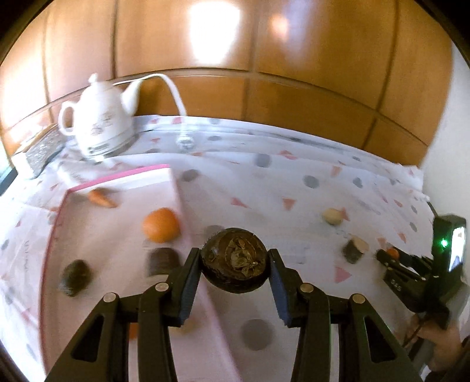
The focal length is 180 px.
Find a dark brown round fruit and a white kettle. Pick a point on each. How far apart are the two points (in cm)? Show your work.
Dark brown round fruit: pixel (235, 260), depth ≈ 9.8 cm
White kettle: pixel (97, 123), depth ≈ 25.9 cm
Gap in the image plane ≈ 33.8 cm
Depth gap = 25.9 - 9.8 = 16.1 cm
Distance = √(gap in the image plane² + depth gap²) = √(33.8² + 16.1²) = 37.4 cm
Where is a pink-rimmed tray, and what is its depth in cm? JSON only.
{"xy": [123, 178], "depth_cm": 23.7}
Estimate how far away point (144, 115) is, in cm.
40.5
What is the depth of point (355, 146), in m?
0.45
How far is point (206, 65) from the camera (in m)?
0.33
